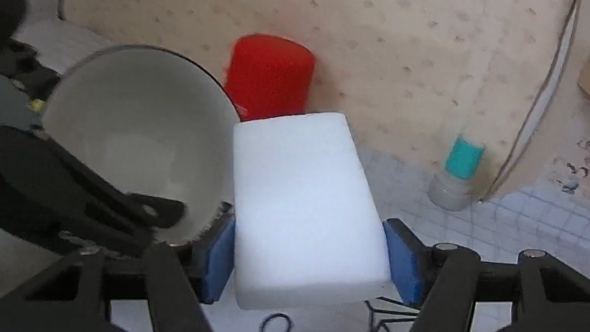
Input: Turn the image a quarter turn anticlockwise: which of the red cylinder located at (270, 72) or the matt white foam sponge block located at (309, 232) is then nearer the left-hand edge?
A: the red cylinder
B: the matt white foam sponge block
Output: A
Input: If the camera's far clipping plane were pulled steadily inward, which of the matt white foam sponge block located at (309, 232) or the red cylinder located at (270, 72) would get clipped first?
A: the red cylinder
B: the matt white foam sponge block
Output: A
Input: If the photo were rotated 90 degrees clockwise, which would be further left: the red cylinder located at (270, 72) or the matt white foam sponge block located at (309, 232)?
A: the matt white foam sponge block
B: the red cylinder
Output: A
